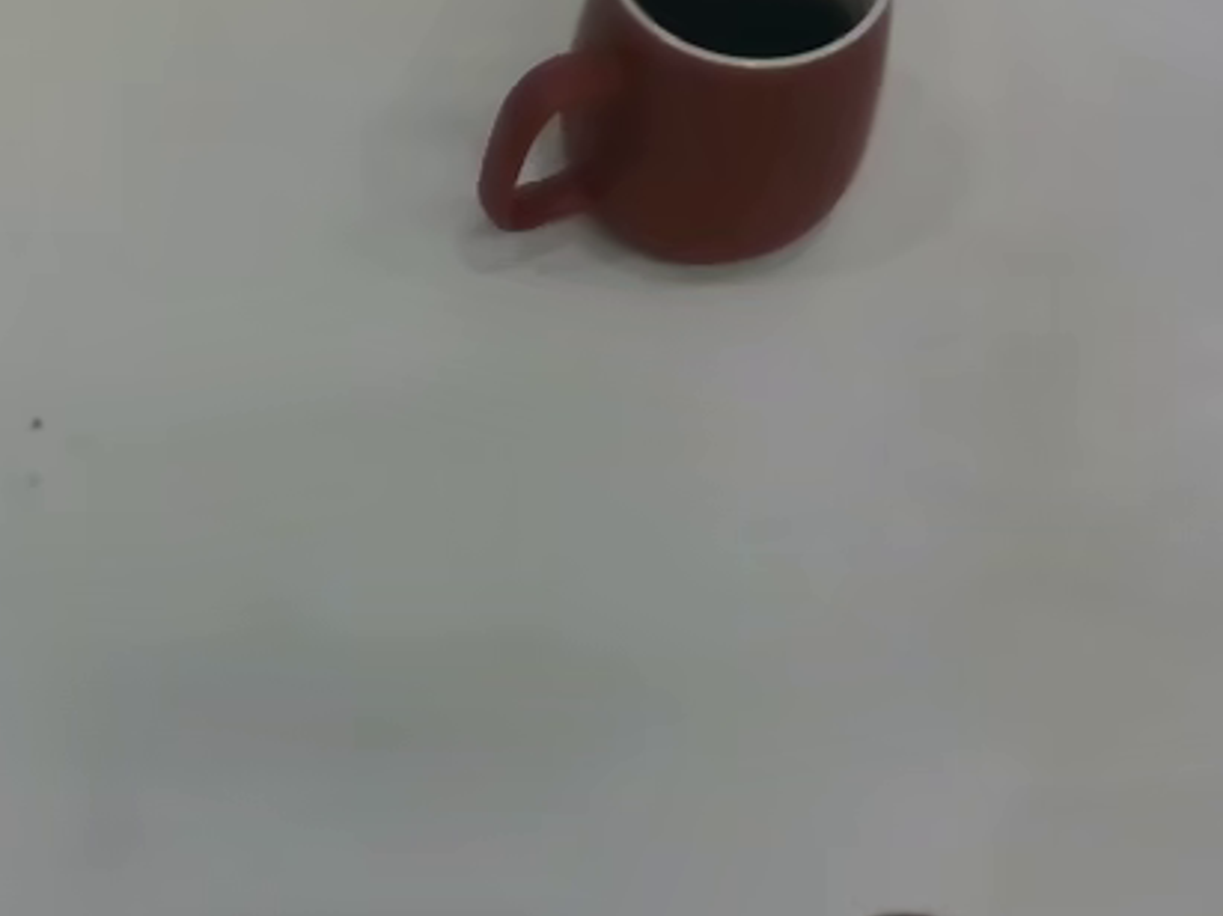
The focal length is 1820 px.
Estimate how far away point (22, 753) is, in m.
0.50
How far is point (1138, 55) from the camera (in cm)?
61.0
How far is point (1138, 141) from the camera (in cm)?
59.4
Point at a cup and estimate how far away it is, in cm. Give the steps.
Position in the image: (742, 120)
Endpoints: (573, 42), (876, 104)
Size in the image = √((876 − 573)² + (104 − 42)²) = 309 px
Actual size ≈ 8.9 cm
Distance = focal length × actual size / size in the image = 1820 × 8.9 / 309 = 52.4 cm
